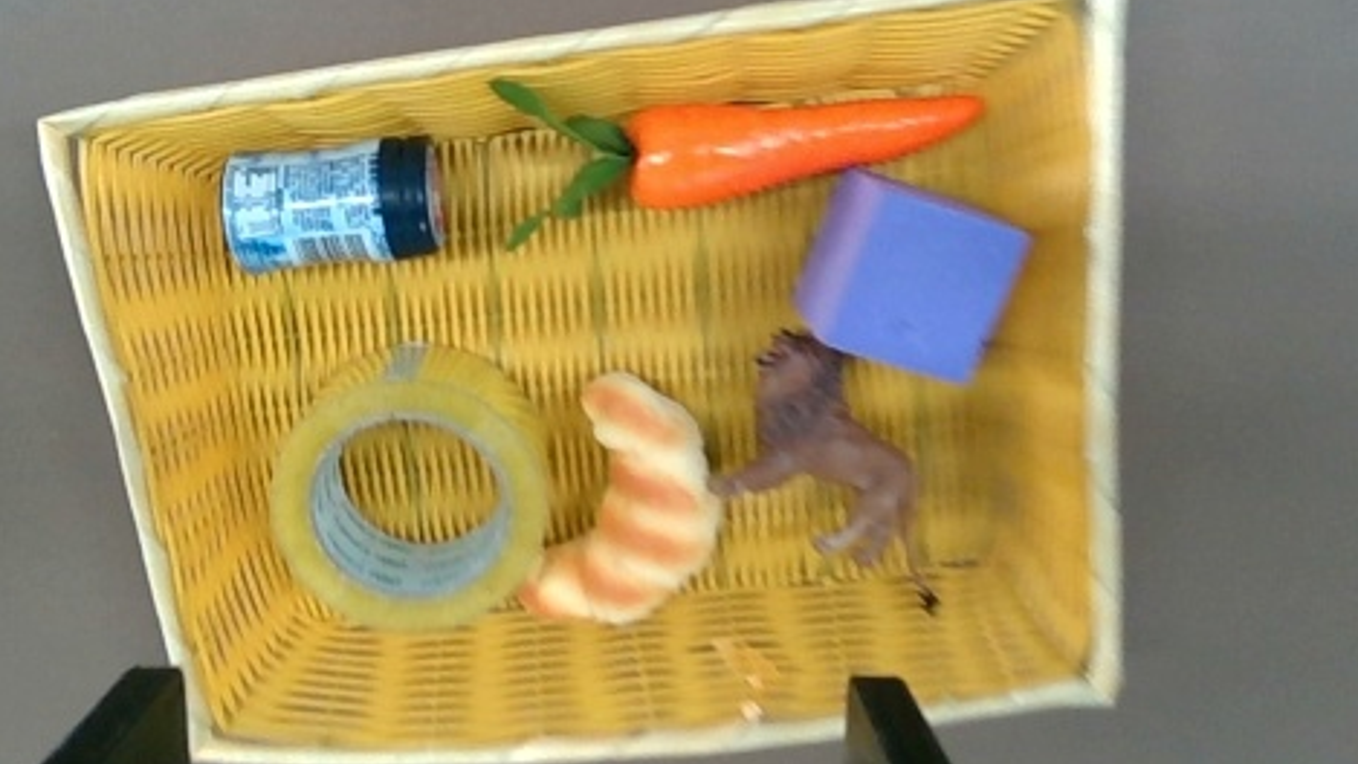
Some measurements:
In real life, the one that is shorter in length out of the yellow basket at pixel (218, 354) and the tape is the tape.
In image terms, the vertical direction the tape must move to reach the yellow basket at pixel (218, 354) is up.
